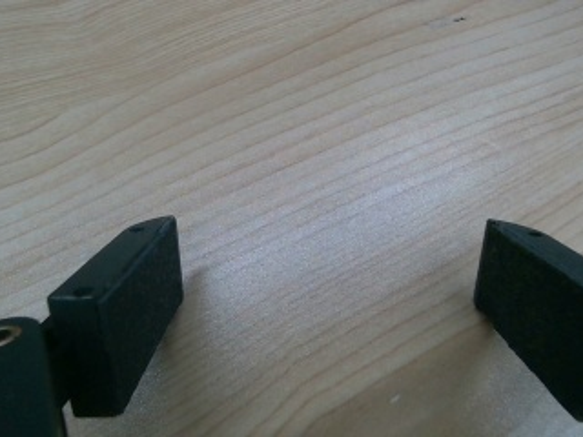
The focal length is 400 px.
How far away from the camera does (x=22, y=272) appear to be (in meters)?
0.105

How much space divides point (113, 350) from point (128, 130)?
8.8 centimetres

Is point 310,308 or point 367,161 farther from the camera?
point 367,161

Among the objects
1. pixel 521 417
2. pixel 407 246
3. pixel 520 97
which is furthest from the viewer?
pixel 520 97

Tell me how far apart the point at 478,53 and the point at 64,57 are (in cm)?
15.5

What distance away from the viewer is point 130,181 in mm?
119

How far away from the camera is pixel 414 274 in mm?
107

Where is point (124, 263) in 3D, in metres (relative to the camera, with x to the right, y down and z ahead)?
(-0.029, 0.008, 0.067)

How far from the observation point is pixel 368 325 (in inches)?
3.93

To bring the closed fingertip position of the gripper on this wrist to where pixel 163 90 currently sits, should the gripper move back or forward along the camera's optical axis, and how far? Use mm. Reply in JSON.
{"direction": "forward", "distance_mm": 25}

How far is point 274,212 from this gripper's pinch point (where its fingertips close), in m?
0.018

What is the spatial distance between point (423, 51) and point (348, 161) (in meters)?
0.060

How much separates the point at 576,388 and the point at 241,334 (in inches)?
2.69

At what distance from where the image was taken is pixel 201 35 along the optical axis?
15.2 centimetres

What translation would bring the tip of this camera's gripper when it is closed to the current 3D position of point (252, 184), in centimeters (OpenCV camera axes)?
(-2.2, -1.7, 0.7)

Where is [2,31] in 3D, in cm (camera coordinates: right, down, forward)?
(-11.2, -7.2, 15.1)

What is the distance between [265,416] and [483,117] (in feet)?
0.379

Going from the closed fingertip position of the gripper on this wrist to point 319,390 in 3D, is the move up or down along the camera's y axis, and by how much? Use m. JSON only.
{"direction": "down", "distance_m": 0.034}

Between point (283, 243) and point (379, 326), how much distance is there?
3.4 cm

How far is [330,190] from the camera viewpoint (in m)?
0.119

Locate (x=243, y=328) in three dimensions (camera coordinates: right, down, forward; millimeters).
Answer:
(-12, 28, 99)

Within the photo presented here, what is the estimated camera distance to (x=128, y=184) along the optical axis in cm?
11.9

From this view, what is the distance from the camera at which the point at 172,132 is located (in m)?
0.129

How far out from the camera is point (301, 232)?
0.368 ft

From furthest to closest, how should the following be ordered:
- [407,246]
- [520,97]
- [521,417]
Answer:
[520,97]
[407,246]
[521,417]

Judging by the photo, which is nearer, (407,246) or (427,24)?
(407,246)
